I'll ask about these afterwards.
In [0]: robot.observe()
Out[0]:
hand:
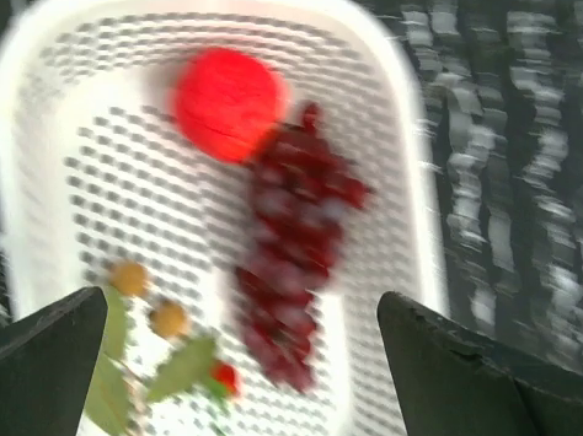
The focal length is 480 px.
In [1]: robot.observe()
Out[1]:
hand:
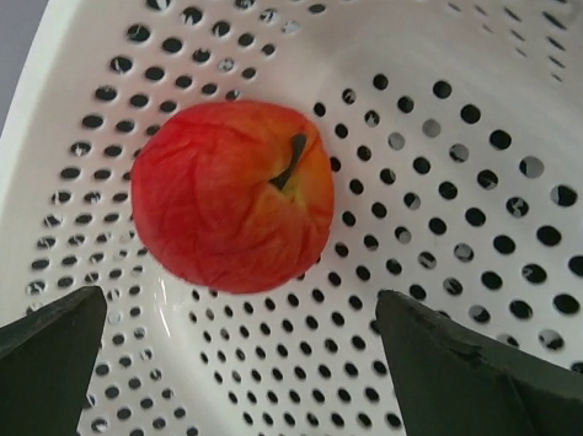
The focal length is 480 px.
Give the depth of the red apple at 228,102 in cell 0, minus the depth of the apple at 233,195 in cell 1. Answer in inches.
5.6 in
